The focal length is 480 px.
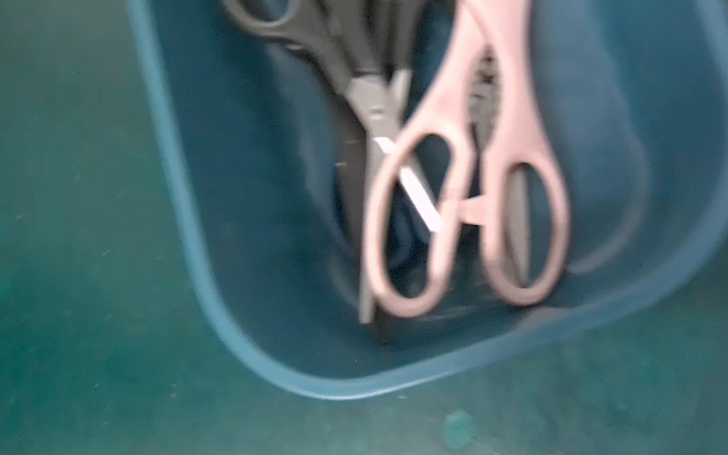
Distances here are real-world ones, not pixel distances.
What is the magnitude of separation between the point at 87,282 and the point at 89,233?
2.2 cm

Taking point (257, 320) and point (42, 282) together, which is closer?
point (257, 320)

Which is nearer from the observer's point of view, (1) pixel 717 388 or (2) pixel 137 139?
(1) pixel 717 388

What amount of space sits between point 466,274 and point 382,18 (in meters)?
0.096

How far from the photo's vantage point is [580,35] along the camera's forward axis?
0.633 feet

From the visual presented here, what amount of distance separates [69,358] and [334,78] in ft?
0.605

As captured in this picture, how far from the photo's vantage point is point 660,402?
6.39 inches

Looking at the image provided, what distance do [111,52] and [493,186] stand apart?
0.211 metres

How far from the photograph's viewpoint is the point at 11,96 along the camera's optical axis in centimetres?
29.5

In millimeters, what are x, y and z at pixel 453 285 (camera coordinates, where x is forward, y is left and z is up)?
(190, -37, -22)

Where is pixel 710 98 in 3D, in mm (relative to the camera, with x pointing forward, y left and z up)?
(124, -97, 34)

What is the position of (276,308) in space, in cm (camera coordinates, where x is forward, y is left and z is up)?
(16.7, 2.8, -2.6)

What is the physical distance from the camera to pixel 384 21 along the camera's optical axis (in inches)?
7.56

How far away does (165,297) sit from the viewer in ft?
0.801

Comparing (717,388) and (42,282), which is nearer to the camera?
(717,388)

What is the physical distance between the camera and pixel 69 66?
0.937 feet

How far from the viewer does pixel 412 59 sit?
19.7 centimetres

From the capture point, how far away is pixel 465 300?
18.8 cm

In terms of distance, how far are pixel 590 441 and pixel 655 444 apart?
24mm

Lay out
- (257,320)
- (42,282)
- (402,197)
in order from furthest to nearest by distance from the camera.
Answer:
(42,282)
(402,197)
(257,320)

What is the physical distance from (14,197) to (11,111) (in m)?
0.043

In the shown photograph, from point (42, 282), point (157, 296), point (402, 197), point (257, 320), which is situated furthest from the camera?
point (42, 282)

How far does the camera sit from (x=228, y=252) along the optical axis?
16.3cm
